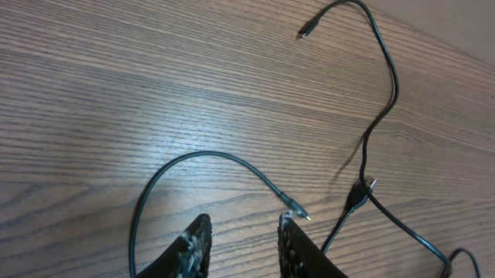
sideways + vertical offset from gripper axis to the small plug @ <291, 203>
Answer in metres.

right by 0.044 and down by 0.096

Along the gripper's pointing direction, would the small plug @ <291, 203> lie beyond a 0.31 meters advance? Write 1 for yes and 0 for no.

0

